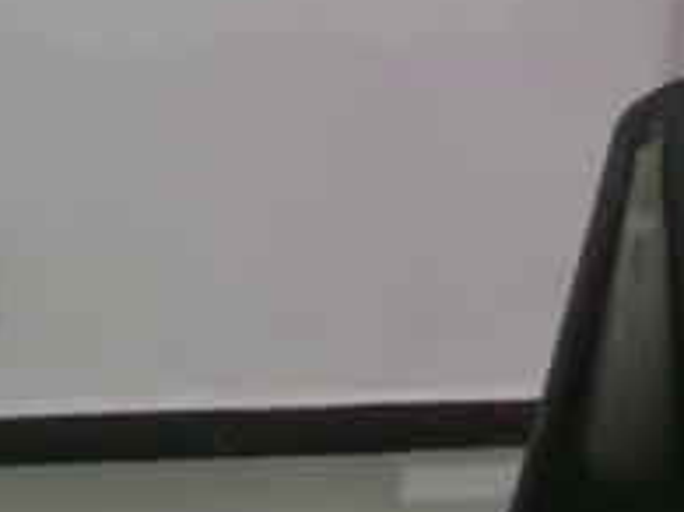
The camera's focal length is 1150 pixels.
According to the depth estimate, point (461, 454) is 107 centimetres from the camera.
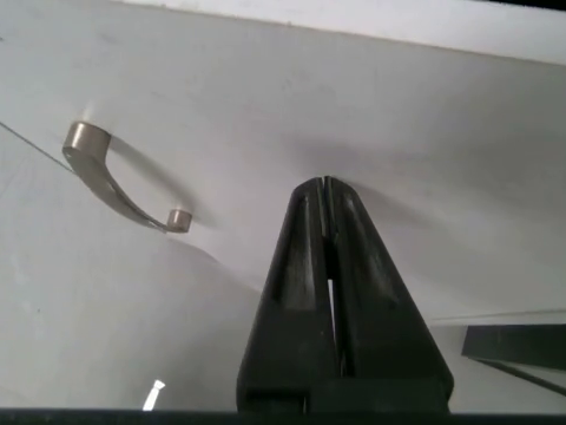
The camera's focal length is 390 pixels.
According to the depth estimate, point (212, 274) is 97 centimetres from the camera.
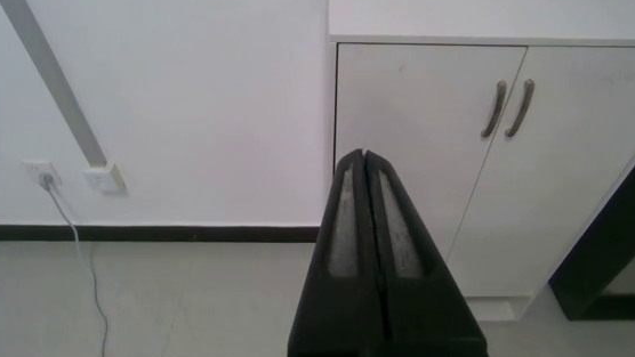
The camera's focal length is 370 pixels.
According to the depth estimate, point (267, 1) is 69 centimetres from the camera.
